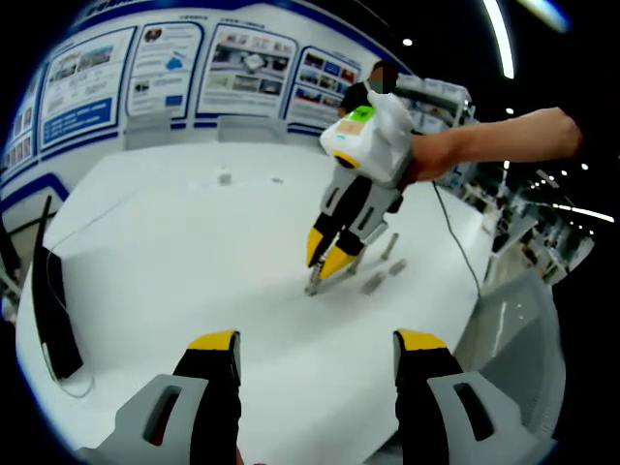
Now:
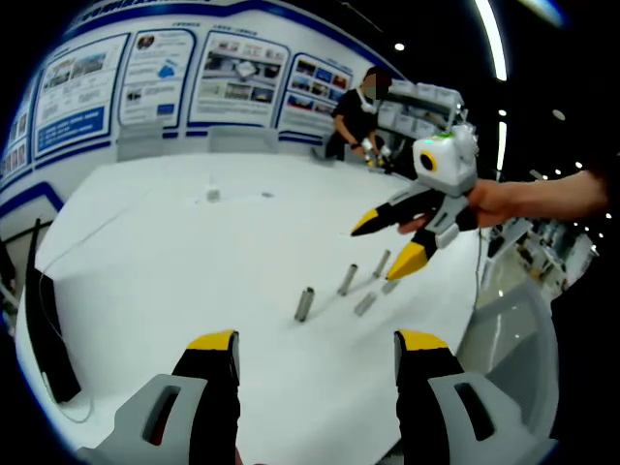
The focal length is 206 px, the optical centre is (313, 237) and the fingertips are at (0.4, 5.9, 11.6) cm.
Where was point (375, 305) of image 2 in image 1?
[382, 285]
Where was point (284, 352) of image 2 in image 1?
[289, 330]
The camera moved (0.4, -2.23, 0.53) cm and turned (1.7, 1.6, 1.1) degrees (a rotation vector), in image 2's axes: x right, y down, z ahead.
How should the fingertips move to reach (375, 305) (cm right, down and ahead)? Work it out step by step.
Same point in image 1: (382, 285)
Lens distortion: too large to triangulate
Depth by eye ≈ 31.5 cm
Right of the camera ≈ 10.2 cm
Down from the camera ≈ 11.2 cm
From the fingertips = (right, down, depth) − fingertips = (10.2, 11.2, 31.5) − (0.4, 5.9, 11.6) = (9.8, 5.3, 19.9) cm
If I closed now, would that point be between the fingertips? no
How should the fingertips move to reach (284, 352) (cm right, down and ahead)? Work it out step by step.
Same point in image 1: (289, 330)
Lens distortion: too large to triangulate
Depth by eye ≈ 21.5 cm
Right of the camera ≈ -3.4 cm
Down from the camera ≈ 13.6 cm
From the fingertips = (right, down, depth) − fingertips = (-3.4, 13.6, 21.5) − (0.4, 5.9, 11.6) = (-3.8, 7.7, 9.9) cm
If I closed now, would that point be between the fingertips? no
